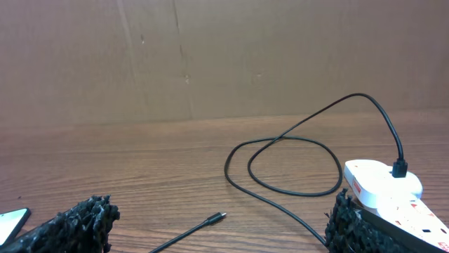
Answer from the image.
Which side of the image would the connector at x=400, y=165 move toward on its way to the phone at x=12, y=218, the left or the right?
left
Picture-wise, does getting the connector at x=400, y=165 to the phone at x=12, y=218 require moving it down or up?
down
